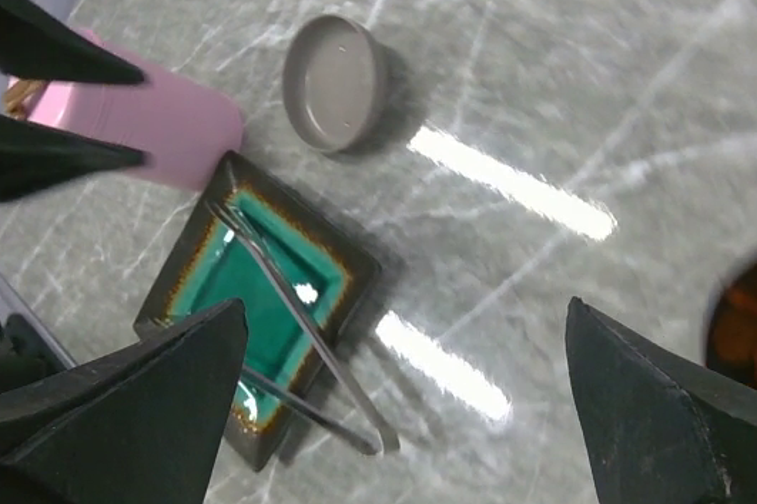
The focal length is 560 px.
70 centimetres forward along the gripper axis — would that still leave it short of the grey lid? No
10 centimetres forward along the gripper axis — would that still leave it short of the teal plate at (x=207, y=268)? Yes
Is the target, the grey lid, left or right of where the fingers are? Left
